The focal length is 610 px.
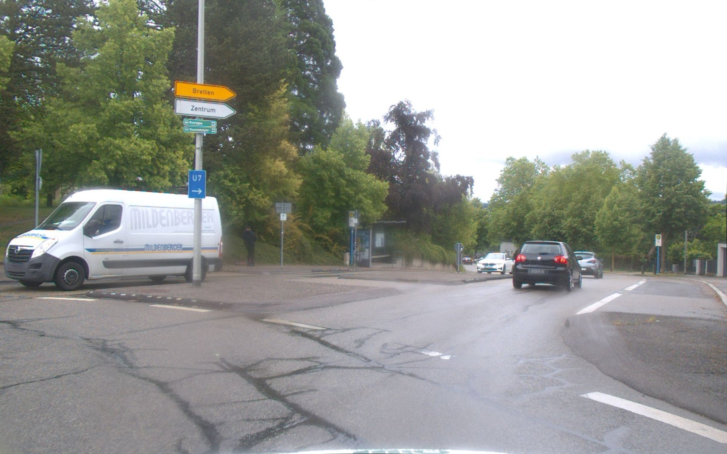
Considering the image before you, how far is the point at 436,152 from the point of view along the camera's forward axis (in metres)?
46.7

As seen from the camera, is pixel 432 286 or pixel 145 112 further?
pixel 145 112

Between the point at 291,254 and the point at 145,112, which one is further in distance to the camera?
the point at 291,254

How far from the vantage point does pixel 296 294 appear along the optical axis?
1331 centimetres

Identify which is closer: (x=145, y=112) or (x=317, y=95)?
(x=145, y=112)

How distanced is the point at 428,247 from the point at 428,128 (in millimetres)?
9200

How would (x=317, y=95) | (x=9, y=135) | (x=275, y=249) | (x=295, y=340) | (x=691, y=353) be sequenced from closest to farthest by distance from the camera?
(x=691, y=353), (x=295, y=340), (x=9, y=135), (x=275, y=249), (x=317, y=95)

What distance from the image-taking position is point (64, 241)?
14282 mm

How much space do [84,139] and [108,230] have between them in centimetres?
878

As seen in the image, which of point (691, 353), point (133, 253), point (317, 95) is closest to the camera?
point (691, 353)

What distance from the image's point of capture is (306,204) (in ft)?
127

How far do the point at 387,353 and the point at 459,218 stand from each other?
1999 inches

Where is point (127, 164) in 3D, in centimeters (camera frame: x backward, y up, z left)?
(-2390, 220, 946)

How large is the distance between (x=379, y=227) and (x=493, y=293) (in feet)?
97.6

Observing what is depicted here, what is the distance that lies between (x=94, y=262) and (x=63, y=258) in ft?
2.56

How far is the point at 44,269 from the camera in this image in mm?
13697

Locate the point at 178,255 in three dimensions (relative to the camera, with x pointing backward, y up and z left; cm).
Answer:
(-1680, -84, 525)

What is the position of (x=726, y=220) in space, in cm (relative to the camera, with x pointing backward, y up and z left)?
(-4928, 22, -2876)

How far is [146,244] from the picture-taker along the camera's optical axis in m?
16.0

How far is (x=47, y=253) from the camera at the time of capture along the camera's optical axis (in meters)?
14.2

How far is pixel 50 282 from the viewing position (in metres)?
13.8

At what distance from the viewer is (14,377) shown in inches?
240

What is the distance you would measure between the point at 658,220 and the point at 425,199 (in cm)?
1984
